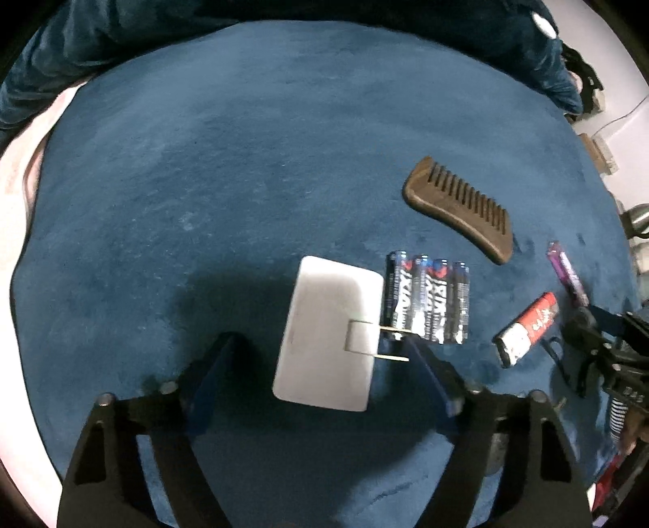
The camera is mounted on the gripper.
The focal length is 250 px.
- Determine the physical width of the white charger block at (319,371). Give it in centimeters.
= 4.0
